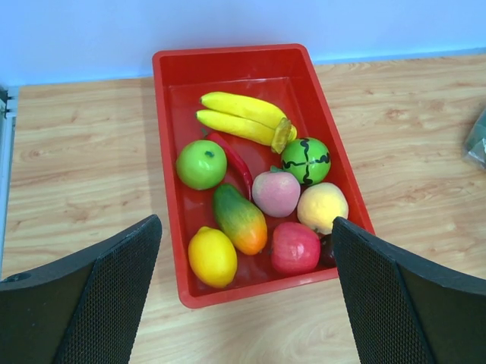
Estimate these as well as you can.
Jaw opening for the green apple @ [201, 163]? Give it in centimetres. 7.7
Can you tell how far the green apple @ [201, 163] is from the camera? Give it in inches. 17.8
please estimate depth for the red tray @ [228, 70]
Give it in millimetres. 583
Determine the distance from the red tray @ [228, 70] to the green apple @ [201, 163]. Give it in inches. 9.3
